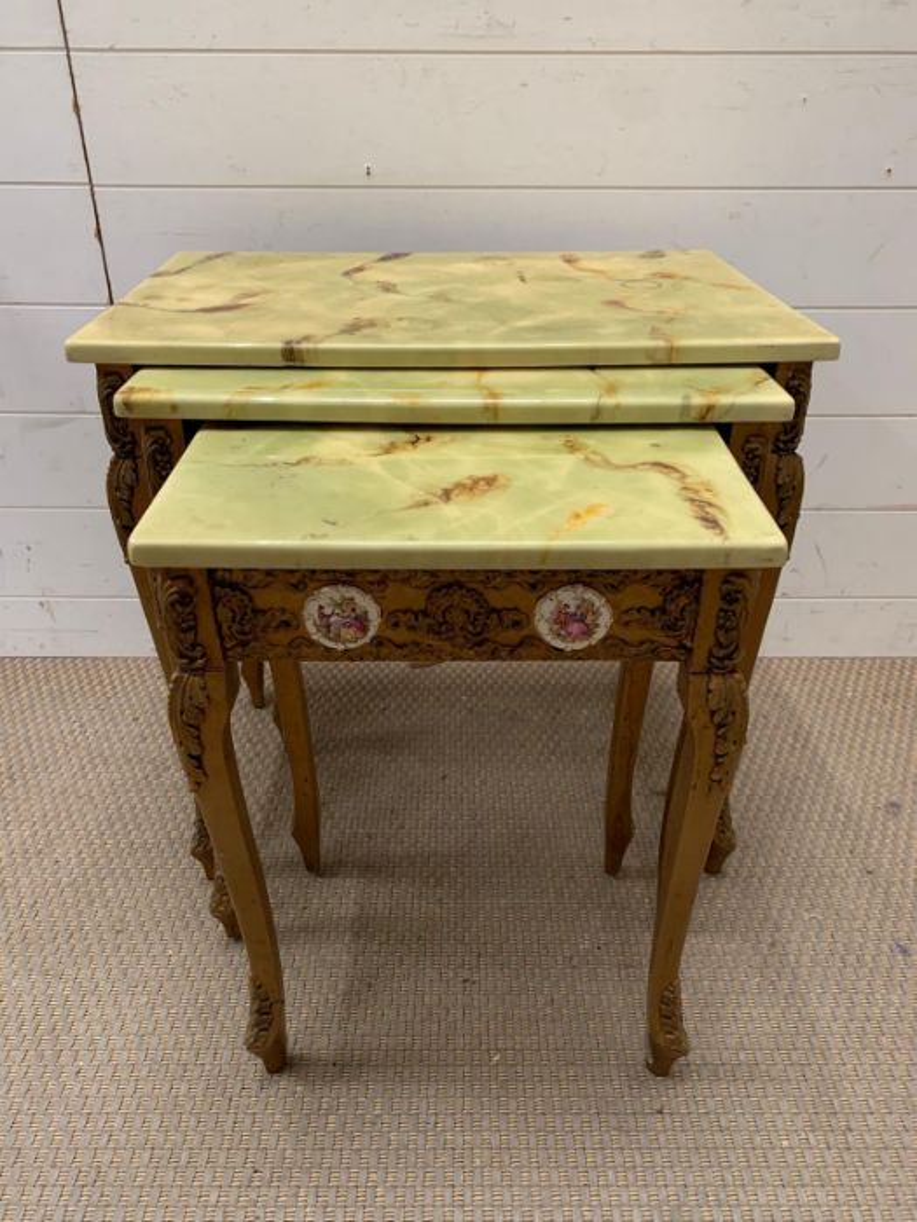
Grasp planning: width of the carved foot at (266, 1027)? No need to be exact. 31 mm
The carved foot at (266, 1027) is how far from the gold painted leg at (233, 844)? No need to be exact. 170 mm
